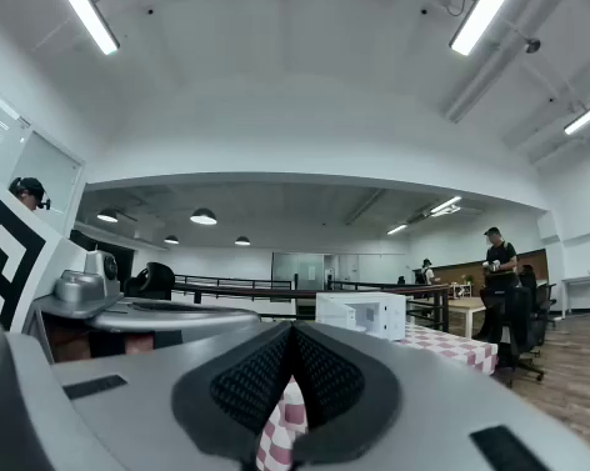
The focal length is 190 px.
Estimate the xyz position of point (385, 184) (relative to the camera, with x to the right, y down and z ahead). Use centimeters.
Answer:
(101.4, -57.1, 194.7)

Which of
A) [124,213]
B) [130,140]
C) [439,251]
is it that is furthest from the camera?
[439,251]

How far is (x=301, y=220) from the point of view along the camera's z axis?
5.974 m

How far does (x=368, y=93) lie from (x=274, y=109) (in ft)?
4.281

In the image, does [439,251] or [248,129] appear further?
[439,251]

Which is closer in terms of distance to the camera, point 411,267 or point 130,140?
point 130,140

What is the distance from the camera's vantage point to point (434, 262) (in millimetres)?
4887

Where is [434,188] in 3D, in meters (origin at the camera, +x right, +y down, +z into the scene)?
(1.674, -0.564, 1.923)

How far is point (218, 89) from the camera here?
6.427 ft

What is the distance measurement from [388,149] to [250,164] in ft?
5.205

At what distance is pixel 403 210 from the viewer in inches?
202.14

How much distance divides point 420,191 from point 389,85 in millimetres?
1529

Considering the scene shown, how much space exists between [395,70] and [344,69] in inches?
26.56

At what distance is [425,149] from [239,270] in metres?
5.688

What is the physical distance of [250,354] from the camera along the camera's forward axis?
2.82 inches

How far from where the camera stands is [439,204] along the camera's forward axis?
4070mm

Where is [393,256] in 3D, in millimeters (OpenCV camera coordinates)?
(3232, 712, 5793)

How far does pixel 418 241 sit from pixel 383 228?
48.66 inches

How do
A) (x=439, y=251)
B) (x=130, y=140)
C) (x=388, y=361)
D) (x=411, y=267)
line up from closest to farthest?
(x=388, y=361), (x=130, y=140), (x=439, y=251), (x=411, y=267)

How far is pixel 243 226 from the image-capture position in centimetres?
591.7

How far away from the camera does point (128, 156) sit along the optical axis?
1.825 m

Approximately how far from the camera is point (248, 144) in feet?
6.169

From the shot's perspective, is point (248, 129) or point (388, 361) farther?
point (248, 129)
